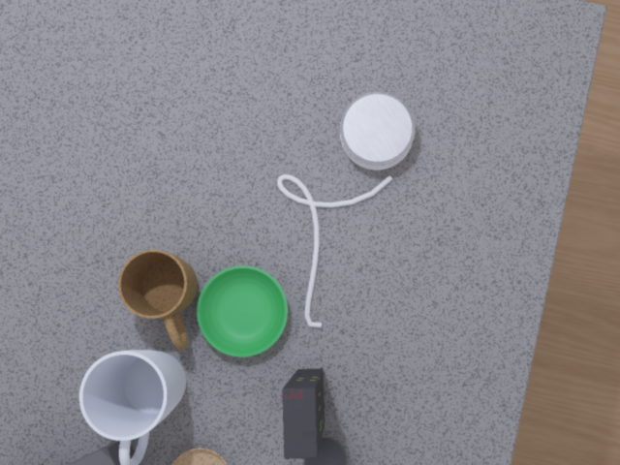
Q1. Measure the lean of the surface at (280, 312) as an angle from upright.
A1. Roughly 44 degrees

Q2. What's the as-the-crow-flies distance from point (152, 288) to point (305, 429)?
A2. Roughly 12 in

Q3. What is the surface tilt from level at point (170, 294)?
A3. Roughly 0 degrees

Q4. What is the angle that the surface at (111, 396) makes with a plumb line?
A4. Roughly 4 degrees

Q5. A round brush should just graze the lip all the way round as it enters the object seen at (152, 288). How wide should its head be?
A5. Roughly 3 in

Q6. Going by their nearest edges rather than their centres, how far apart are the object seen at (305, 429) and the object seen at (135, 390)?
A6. Roughly 5 in

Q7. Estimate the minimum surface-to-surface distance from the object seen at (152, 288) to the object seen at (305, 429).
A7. Roughly 5 in

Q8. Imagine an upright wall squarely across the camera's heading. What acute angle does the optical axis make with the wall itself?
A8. Roughly 6 degrees

